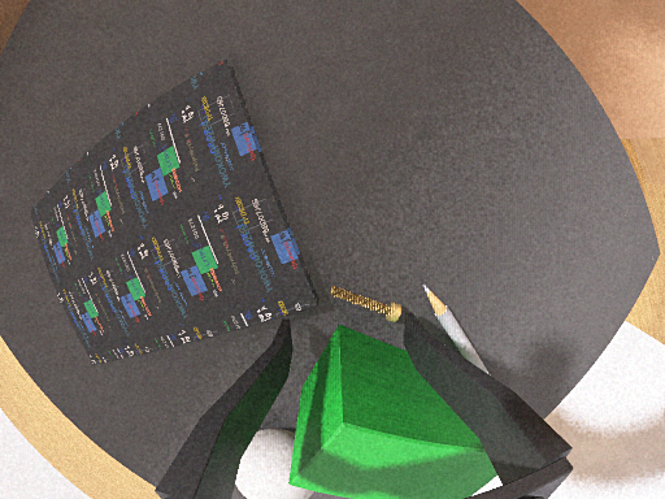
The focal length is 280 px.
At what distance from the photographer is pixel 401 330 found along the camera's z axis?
169 mm

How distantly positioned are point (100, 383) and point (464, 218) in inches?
13.71

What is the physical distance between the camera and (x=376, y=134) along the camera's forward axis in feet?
0.469

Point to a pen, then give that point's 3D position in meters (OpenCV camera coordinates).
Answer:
(455, 330), at (0.077, 0.051, 0.160)

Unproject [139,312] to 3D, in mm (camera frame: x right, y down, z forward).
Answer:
(-131, 43, 156)

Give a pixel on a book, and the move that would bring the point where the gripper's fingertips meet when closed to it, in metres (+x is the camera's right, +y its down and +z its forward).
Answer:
(172,228), offset (-0.102, -0.060, -0.010)

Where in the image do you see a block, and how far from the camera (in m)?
(381, 429), 0.093 m

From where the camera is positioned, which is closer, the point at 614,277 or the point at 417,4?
the point at 417,4

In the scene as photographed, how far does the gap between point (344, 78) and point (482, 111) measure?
0.277 ft

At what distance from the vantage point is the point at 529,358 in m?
0.178

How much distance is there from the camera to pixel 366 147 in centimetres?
14.5

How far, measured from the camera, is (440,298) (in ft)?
0.539

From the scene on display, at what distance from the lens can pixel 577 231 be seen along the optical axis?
0.154 m

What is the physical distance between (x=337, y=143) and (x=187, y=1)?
15.2 centimetres

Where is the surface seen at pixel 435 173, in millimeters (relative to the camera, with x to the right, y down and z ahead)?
(58, -43, 147)

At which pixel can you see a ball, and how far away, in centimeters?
(269, 467), 13.9 centimeters

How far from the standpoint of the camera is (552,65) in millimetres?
126

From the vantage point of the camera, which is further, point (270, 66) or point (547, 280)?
point (547, 280)

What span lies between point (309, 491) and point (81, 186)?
0.264 meters

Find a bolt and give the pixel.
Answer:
(388, 309)

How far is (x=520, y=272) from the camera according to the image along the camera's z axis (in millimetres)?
161
